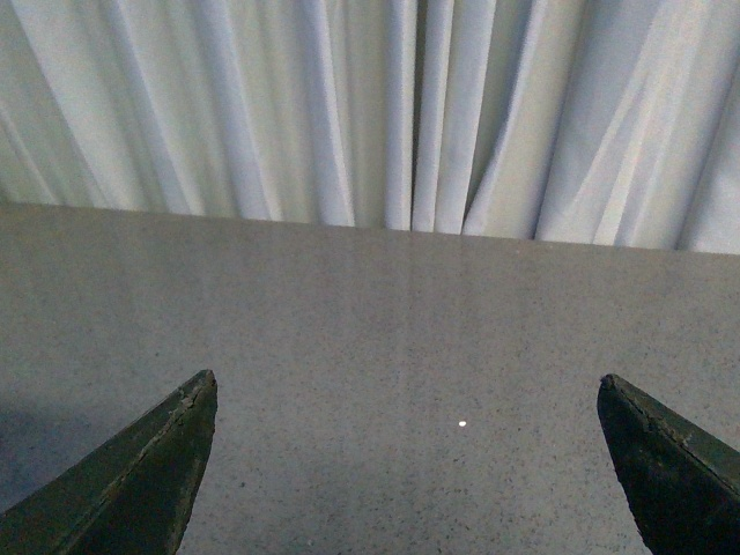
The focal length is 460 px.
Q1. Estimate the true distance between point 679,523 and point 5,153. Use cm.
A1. 100.0 cm.

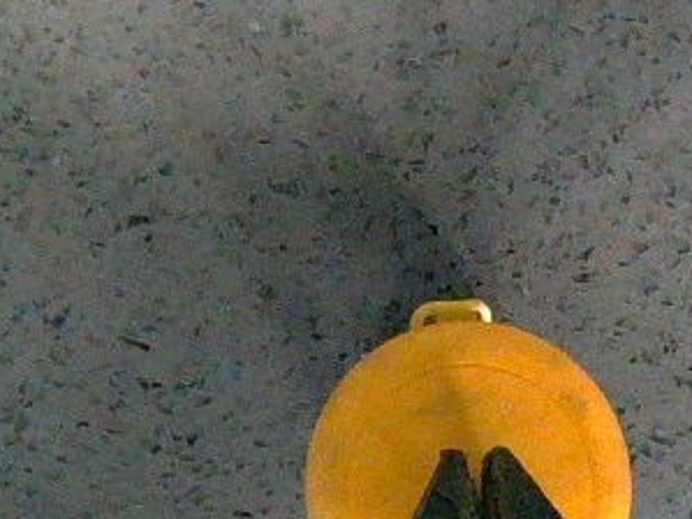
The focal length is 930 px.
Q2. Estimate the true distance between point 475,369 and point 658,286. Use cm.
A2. 8.7 cm.

